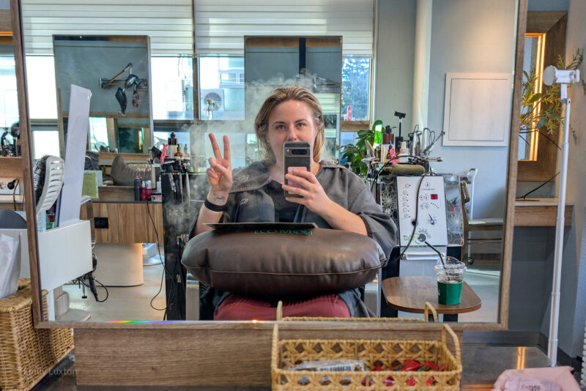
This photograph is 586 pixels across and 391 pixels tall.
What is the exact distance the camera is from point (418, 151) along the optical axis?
2.96ft

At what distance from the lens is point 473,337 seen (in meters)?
1.01

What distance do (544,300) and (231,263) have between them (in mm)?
900

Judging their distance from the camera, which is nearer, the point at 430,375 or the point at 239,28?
the point at 430,375

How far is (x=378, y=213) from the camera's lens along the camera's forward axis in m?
0.91

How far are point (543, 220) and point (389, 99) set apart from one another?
641 mm

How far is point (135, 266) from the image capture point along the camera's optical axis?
0.93 meters

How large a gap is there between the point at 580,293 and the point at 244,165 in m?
2.04

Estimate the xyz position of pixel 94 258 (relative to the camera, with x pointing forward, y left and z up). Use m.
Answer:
(0.93, 0.48, -0.15)

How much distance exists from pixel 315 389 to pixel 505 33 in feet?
2.85

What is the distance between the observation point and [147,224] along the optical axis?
92 centimetres

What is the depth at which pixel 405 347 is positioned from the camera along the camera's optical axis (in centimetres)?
83

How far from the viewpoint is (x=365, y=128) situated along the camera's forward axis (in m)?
0.89

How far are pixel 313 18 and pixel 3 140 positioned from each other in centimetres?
78

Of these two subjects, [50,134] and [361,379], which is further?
[50,134]

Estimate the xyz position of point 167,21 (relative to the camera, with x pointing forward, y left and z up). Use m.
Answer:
(0.88, 0.29, 0.40)

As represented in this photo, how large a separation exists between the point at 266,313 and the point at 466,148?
0.60m

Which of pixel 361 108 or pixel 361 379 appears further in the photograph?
pixel 361 108

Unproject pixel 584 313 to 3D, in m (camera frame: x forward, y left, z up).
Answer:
(2.00, -1.52, -0.61)

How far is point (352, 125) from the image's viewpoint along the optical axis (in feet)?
2.91

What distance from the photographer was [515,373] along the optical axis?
2.85ft
